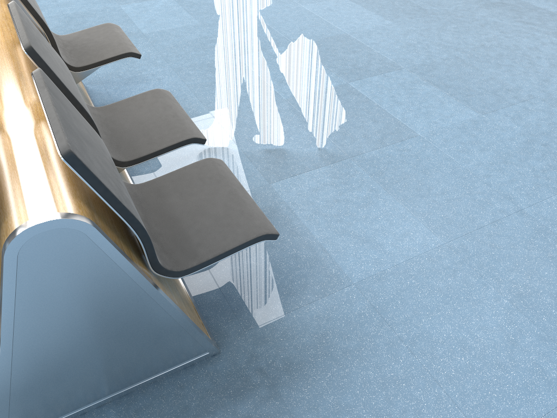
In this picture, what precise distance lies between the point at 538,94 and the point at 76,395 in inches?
126

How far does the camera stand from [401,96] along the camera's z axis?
3.16 metres

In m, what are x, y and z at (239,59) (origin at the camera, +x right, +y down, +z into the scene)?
(-0.19, -0.73, 2.35)

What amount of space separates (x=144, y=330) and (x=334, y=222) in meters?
1.07

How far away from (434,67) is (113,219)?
2843 millimetres

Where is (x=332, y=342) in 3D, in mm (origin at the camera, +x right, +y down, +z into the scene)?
(195, 485, 1754)

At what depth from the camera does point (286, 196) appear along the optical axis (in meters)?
2.37

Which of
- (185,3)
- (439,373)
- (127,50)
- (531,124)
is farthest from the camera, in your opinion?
(185,3)

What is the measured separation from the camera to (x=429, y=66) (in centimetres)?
350

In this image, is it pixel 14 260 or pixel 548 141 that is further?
pixel 548 141

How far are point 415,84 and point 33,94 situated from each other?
2.49 metres

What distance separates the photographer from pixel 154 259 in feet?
4.63

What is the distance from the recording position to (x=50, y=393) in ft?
4.67

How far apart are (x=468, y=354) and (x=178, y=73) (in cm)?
259

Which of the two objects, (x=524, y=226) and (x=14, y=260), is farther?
(x=524, y=226)

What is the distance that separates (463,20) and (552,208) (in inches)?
98.0

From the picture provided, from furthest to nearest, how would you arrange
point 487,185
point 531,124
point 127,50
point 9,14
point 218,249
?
point 531,124, point 127,50, point 487,185, point 9,14, point 218,249

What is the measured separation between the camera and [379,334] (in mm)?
1782

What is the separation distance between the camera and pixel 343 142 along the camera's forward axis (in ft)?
9.00

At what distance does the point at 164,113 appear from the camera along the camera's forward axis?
2.16 meters

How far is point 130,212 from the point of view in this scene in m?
1.27

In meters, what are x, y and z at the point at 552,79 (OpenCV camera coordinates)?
(1.91, -0.90, 3.36)

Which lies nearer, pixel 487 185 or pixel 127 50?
pixel 487 185
